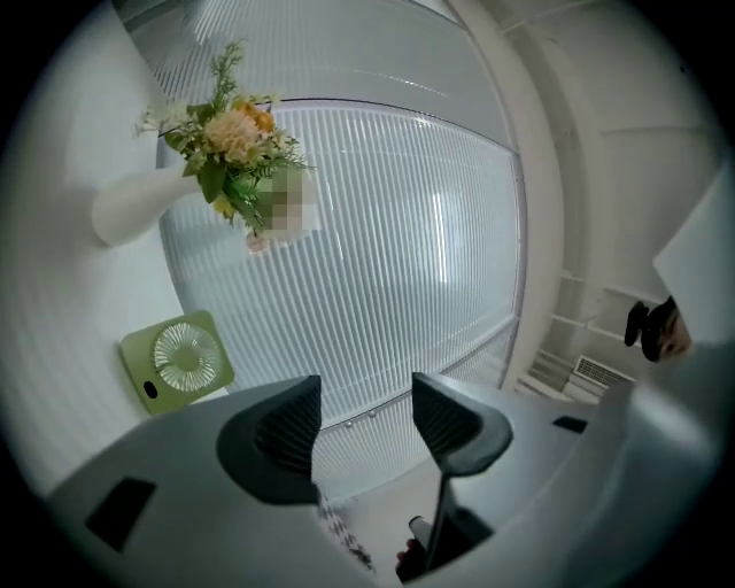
Tell me how far into the scene the spot at pixel (x=369, y=281) sits, measured from the camera.
0.508 meters.
Length of the straight line joining the spot at pixel (x=330, y=168) and the spot at pixel (x=355, y=410)?
0.819 meters.
Determine the distance from the spot at pixel (x=361, y=144) to the spot at pixel (x=275, y=326).
0.568 meters.
Check: the spot at pixel (x=275, y=326) nearer than 1 meter to camera? Write 1 for yes and 0 for no.
1
Can you tell if the spot at pixel (x=355, y=410) is more than 0.3 meters away from the camera? Write 1 for yes and 0 for no.
1
